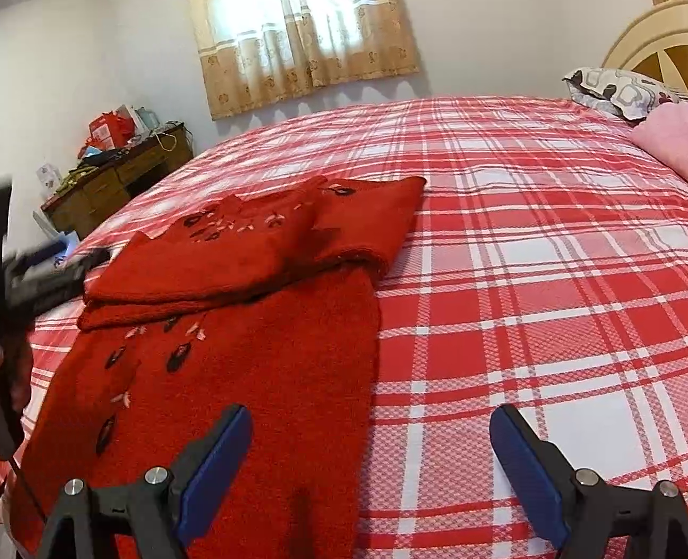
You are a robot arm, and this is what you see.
- If you stretched a string from the spot at [338, 517] straight to the spot at [180, 182], how long would it be?
(A) 0.515 m
(B) 1.620 m
(C) 0.913 m
- C
- If you stretched a string from the spot at [476, 329] straight to the spot at [151, 261], how long would it be?
(A) 0.096 m
(B) 0.050 m
(C) 0.187 m
(D) 0.362 m
- D
- If you stretched a string from the spot at [507, 340] straight to the spot at [312, 77], how long would it be?
(A) 2.111 m
(B) 0.967 m
(C) 0.203 m
(D) 0.443 m
- A
- Given the spot at [507, 340] and the spot at [151, 261], return the one closer to the camera.
(A) the spot at [151, 261]
(B) the spot at [507, 340]
- B
